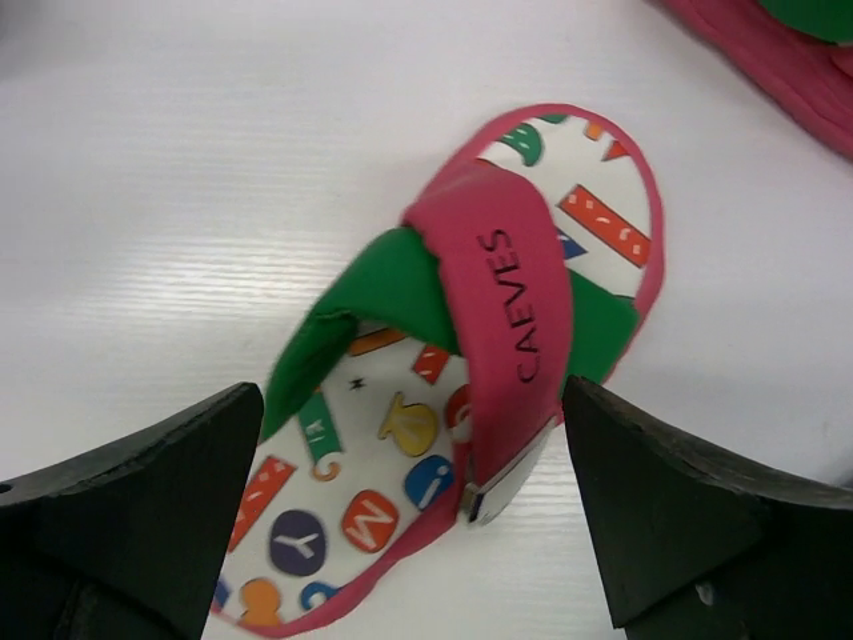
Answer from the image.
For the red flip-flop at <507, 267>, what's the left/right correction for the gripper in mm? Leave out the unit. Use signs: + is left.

-29

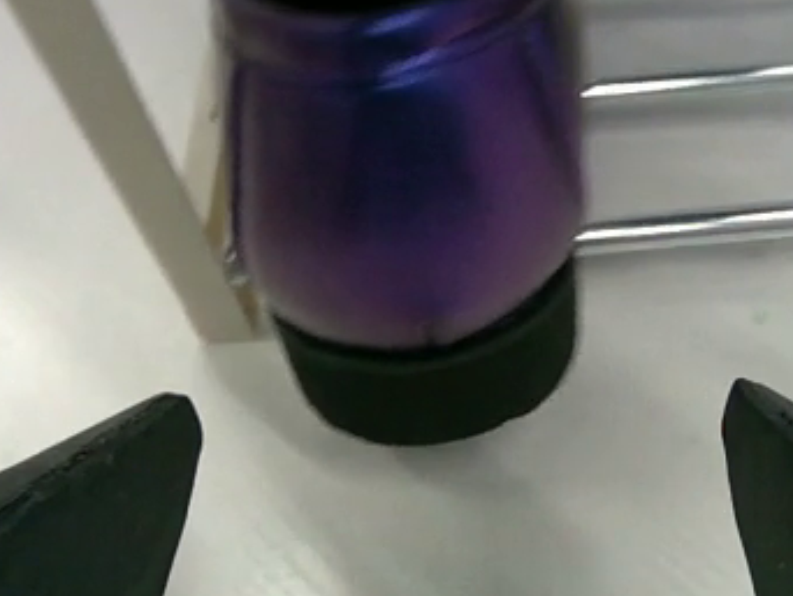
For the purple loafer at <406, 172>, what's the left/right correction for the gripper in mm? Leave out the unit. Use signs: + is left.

+8

